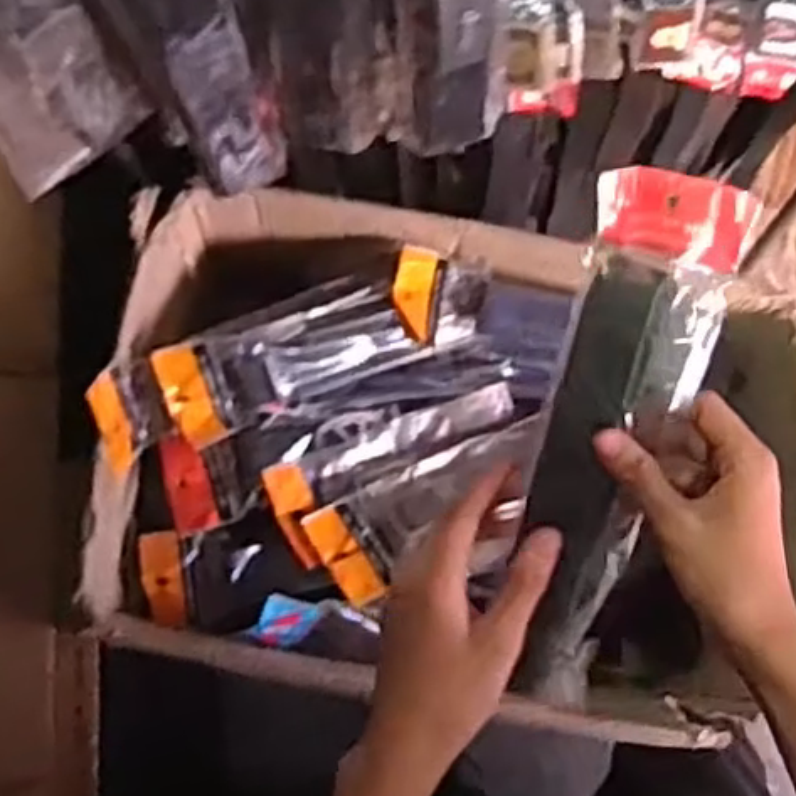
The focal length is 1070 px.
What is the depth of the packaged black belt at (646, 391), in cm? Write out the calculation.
Opposite edges: (682, 171), (561, 707)
Real size: about 28.6 cm
Size in the image = sqrt((682 - 561)^2 + (707 - 171)^2) = 549 px
Depth = focal length * real size / size in the image = 1070 * 28.6 / 549 = 55.7 cm
